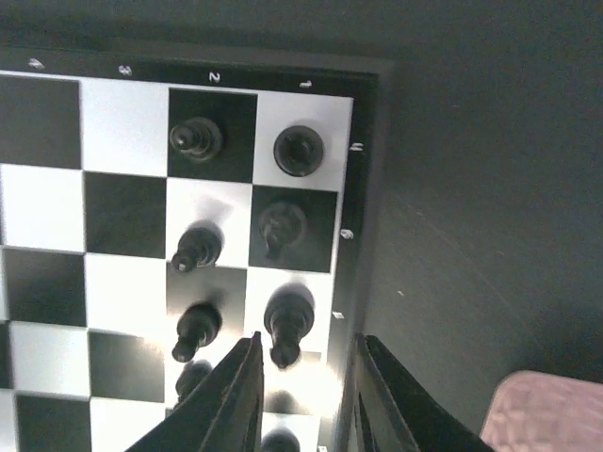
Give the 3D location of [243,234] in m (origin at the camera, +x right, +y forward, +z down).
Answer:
(-0.020, 0.138, 0.003)

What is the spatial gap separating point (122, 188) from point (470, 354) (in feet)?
0.53

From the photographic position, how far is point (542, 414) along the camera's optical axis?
13.7cm

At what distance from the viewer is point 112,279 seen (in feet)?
0.47

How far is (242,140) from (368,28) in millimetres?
64

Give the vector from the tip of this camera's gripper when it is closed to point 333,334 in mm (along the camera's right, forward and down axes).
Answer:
(11, 49, 9)

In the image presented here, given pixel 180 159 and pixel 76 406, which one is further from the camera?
pixel 76 406

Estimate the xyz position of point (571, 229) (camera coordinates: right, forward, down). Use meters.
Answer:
(0.114, 0.151, 0.001)

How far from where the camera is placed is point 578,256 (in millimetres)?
154

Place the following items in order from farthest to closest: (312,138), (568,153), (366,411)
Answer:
(568,153) > (312,138) > (366,411)

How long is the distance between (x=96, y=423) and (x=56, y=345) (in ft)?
0.13

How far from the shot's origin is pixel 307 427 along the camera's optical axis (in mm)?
153

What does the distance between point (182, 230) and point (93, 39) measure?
7.4 centimetres

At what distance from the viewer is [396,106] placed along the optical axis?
0.469ft

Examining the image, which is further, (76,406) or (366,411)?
(76,406)

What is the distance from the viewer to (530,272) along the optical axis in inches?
6.11

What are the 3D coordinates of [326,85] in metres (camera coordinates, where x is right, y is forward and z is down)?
(0.010, 0.127, -0.049)

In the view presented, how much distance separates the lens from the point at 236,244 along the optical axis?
0.14m

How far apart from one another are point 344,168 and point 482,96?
0.06 meters

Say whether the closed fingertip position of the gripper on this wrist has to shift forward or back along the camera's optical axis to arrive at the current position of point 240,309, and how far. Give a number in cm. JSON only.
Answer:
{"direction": "forward", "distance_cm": 4.8}

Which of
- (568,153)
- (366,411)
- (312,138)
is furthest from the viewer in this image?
(568,153)

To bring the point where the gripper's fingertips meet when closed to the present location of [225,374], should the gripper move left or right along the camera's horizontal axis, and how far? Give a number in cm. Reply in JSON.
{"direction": "left", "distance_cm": 1.7}

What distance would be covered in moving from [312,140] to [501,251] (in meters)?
0.10

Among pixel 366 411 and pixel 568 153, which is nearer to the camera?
pixel 366 411

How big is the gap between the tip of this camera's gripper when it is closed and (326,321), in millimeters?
49

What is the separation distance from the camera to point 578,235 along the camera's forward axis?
15.2cm

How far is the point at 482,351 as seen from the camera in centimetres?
16.3
